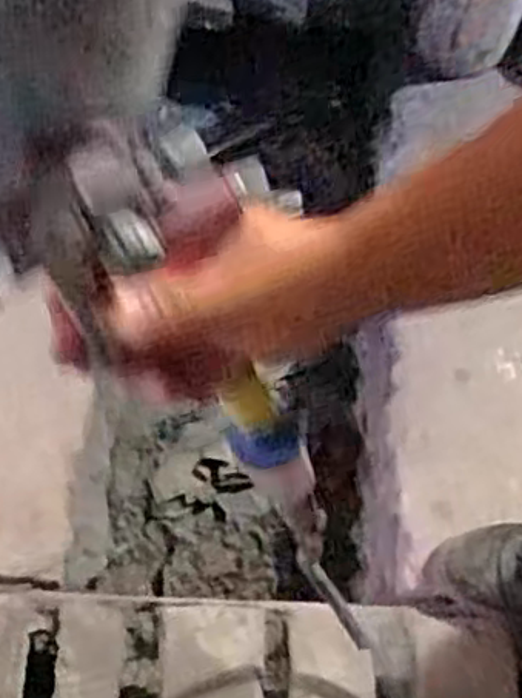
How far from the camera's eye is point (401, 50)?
1.332m

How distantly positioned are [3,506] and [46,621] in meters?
0.140

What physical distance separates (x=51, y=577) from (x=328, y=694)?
334 mm

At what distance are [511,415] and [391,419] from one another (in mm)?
155

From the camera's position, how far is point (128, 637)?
3.453 feet

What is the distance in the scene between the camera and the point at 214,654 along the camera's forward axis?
1012 millimetres

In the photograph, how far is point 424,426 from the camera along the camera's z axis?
110.8 centimetres

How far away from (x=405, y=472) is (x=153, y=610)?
1.065 feet

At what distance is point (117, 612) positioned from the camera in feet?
3.484

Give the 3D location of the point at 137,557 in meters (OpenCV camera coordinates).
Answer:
(-0.174, 0.293, 1.330)

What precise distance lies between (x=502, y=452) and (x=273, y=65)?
759mm

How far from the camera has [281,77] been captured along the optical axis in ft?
5.150

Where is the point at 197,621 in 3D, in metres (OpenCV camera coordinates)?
(-0.070, 0.301, 1.041)

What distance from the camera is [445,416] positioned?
1120 millimetres

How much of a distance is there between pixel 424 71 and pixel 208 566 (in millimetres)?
745

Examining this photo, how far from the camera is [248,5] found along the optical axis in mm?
1458

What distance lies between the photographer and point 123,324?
338 mm

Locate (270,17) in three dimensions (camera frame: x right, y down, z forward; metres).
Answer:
(0.013, -0.505, 1.487)
